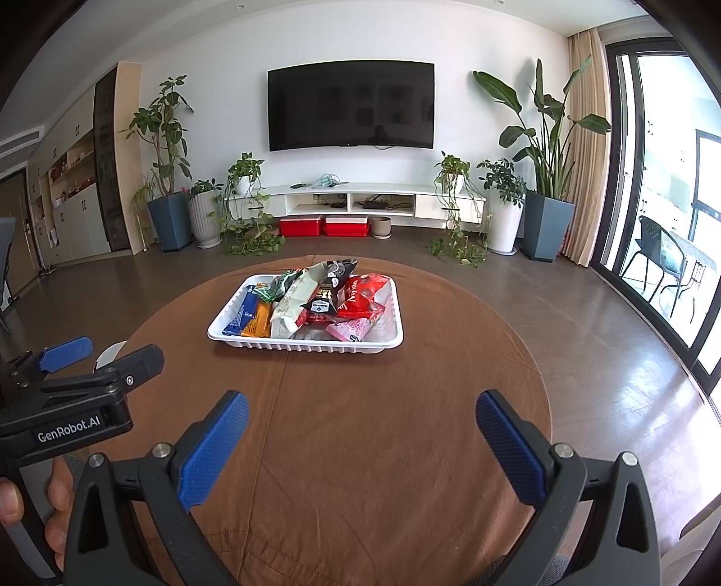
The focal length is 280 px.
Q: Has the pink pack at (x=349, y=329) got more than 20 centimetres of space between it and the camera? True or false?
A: True
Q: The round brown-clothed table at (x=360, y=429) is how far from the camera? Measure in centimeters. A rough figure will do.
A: About 27 centimetres.
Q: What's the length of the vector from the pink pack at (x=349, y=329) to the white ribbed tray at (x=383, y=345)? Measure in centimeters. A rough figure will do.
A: Estimated: 6 centimetres.
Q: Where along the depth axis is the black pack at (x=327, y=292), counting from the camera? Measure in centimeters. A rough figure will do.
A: The black pack at (x=327, y=292) sits about 37 centimetres away.
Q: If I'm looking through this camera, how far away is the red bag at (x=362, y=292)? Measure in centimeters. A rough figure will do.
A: The camera is 37 centimetres from the red bag at (x=362, y=292).
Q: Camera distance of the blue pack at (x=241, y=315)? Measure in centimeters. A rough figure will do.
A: That's 40 centimetres.
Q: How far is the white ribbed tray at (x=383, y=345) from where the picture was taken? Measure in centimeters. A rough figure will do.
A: Its depth is about 34 centimetres.
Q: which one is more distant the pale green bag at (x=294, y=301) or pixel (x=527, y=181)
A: Probably pixel (x=527, y=181).
